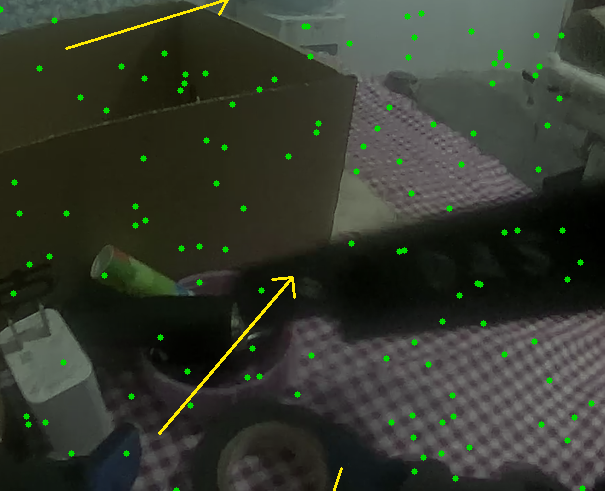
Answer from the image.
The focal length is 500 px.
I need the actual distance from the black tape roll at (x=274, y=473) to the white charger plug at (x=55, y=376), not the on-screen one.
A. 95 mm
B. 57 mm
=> A
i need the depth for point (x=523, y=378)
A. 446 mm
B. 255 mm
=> B
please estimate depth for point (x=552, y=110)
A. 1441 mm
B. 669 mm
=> B
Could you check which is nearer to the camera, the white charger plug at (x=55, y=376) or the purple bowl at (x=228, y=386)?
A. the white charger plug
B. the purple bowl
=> A
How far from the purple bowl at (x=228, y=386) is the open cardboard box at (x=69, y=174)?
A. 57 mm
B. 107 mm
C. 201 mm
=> B
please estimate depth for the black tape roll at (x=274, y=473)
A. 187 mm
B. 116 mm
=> A
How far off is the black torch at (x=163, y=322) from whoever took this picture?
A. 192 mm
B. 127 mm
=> A
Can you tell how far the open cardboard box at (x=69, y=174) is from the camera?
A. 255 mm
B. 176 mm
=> B
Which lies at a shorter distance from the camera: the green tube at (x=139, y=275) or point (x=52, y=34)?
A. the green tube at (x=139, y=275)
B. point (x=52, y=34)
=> A
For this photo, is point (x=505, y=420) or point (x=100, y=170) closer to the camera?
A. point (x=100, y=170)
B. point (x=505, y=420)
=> A
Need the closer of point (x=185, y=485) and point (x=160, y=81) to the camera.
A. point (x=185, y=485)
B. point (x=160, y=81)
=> A
